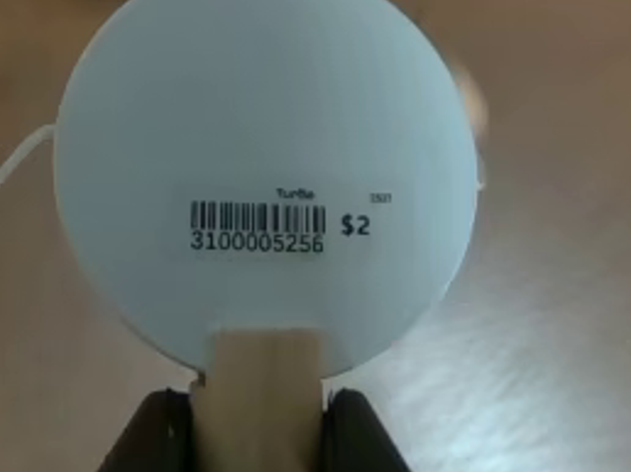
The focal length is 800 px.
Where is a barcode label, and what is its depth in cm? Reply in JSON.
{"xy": [216, 216], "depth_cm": 8.8}
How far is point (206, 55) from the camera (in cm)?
9.1
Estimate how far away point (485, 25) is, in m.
0.205
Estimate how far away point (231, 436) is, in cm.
8.2
